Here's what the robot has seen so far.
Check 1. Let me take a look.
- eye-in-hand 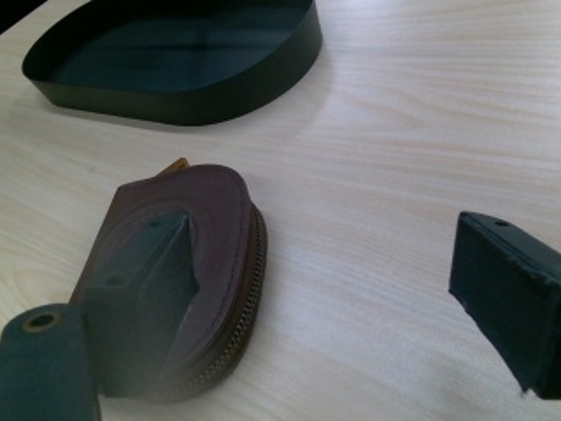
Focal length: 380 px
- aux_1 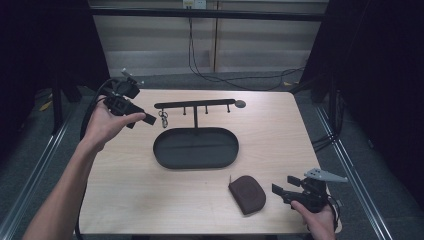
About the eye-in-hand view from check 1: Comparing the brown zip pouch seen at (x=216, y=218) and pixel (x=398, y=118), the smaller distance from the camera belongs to the brown zip pouch seen at (x=216, y=218).
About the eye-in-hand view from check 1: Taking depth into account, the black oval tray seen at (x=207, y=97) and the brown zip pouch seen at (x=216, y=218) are 0.105 m apart.
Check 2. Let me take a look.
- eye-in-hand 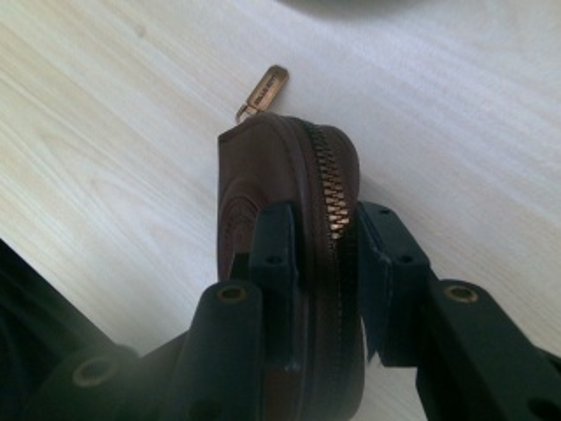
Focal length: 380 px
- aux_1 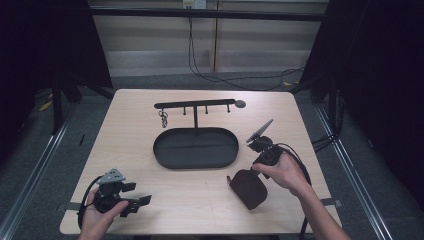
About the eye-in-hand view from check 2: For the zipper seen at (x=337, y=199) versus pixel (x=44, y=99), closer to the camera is the zipper seen at (x=337, y=199).
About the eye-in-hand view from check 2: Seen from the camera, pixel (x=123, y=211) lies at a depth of 0.206 m.
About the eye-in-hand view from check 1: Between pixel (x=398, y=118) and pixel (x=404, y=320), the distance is 0.117 m.
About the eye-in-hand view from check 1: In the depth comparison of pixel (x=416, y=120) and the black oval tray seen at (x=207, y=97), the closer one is pixel (x=416, y=120).
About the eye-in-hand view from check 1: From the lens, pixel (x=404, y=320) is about 0.150 m away.
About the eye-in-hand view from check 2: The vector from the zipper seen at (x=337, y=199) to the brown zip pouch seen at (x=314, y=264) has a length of 0.017 m.
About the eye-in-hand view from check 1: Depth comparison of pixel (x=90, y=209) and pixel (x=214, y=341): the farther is pixel (x=90, y=209).
